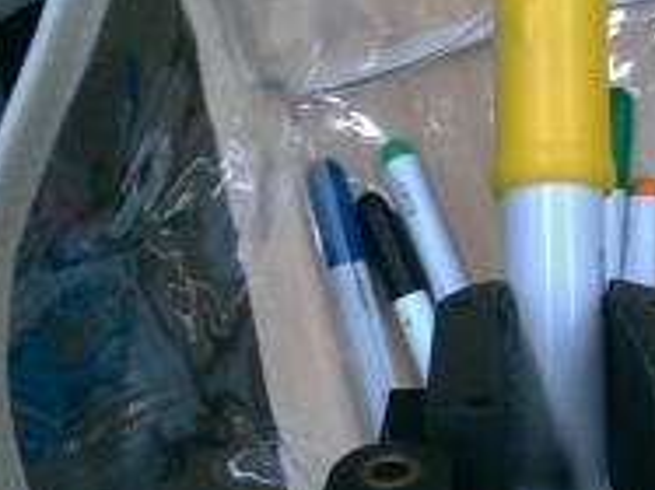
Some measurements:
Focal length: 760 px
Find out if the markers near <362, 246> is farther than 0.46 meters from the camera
No.
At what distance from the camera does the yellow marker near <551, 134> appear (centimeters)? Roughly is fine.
11 centimeters.
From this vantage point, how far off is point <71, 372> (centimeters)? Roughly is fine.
36 centimeters.
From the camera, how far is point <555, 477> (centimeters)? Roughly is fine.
9 centimeters.
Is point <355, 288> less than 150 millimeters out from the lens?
No.
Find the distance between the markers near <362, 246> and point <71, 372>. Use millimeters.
142 millimeters.
